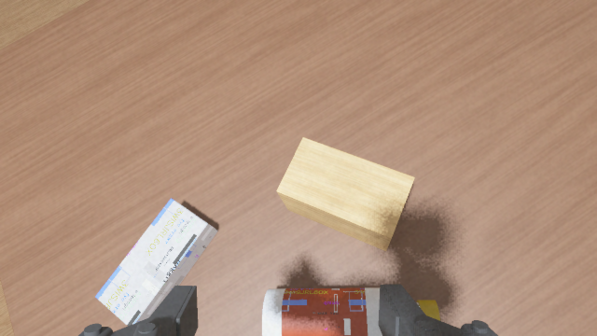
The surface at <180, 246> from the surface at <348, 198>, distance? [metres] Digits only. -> 0.158
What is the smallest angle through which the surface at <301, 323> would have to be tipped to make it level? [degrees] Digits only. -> 7
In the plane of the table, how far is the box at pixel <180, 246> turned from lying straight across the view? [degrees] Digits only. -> 56
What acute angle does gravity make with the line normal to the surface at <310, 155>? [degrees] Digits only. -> 0
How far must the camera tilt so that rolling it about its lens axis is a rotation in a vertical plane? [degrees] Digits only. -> 67
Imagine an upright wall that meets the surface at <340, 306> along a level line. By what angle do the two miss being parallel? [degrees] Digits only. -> 67
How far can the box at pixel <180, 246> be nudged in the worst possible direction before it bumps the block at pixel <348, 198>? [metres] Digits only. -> 0.072
